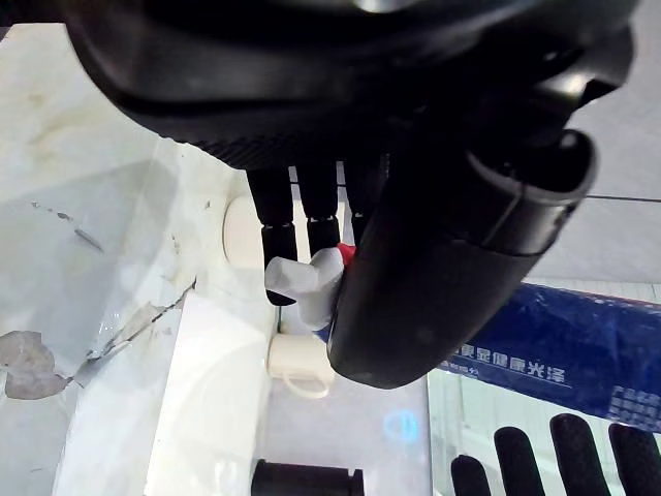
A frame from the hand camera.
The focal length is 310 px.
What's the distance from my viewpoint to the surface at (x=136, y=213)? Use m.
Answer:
0.171 meters
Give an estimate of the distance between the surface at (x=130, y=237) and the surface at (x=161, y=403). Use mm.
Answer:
123 millimeters
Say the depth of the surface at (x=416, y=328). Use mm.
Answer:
61 millimeters
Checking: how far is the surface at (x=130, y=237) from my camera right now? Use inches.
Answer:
6.6 inches
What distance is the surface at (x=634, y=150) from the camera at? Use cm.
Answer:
65.4 centimeters
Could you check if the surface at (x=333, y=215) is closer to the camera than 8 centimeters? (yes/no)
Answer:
No
